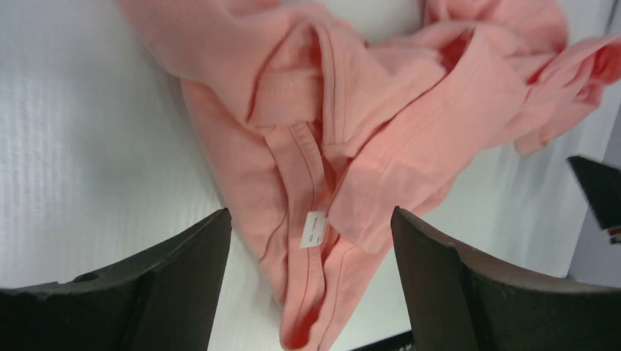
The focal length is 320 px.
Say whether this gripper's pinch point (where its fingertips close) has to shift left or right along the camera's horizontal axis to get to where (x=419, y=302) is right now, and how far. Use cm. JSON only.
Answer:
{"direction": "right", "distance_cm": 3.8}

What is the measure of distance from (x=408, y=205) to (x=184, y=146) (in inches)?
6.28

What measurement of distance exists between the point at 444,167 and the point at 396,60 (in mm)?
107

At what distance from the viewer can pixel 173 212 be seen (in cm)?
17.6

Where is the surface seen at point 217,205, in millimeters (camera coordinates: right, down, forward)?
(-59, 17, 189)

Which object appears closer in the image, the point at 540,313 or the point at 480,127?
the point at 540,313

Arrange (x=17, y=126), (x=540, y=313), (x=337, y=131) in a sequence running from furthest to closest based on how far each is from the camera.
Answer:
(x=337, y=131), (x=17, y=126), (x=540, y=313)

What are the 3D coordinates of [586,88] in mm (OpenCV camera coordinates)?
(313, -102, 363)

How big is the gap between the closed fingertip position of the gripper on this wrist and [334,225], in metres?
0.048

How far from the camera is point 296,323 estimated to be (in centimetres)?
21.4

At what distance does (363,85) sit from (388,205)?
0.285 feet

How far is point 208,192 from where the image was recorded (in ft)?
0.606

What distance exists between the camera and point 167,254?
0.090m

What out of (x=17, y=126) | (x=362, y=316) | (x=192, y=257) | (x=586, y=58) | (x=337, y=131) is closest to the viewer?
(x=192, y=257)

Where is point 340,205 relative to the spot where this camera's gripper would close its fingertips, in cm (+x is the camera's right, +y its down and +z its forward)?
(1.7, -0.1, 4.9)

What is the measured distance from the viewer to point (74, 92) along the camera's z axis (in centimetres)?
14.1

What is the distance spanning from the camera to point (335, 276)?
242 mm

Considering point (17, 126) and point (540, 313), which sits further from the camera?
point (17, 126)

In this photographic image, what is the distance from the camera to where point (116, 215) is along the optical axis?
16.0 cm

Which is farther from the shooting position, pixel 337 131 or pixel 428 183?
pixel 428 183

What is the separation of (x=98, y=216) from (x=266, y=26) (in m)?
0.125

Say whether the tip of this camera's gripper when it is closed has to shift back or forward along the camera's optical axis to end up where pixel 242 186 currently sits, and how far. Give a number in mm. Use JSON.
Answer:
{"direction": "forward", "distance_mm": 43}

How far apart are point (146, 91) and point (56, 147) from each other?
0.046m

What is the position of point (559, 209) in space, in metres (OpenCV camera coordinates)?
(0.402, 0.054, 0.518)

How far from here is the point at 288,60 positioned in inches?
6.42

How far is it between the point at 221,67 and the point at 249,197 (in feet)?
0.257

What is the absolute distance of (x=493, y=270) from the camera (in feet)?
0.253
